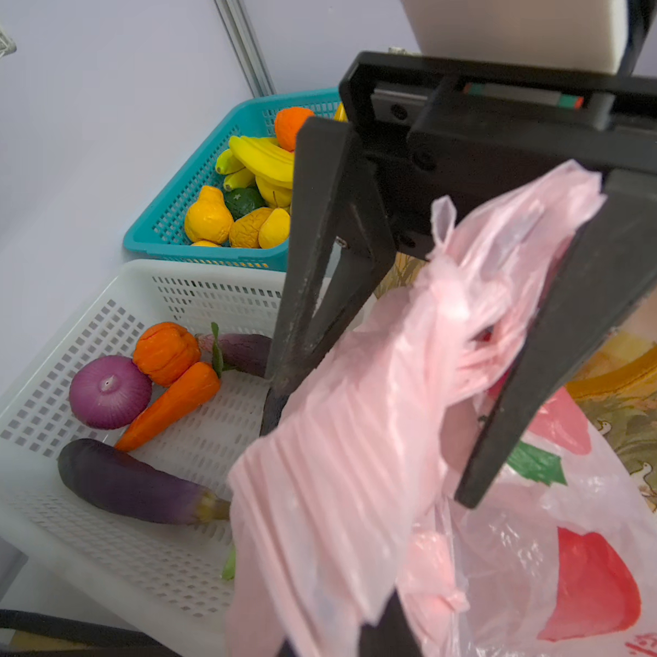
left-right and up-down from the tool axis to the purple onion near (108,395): left 24.7 centimeters; down 14.3 centimeters
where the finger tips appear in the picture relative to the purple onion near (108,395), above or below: below
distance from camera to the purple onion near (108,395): 37.9 centimeters
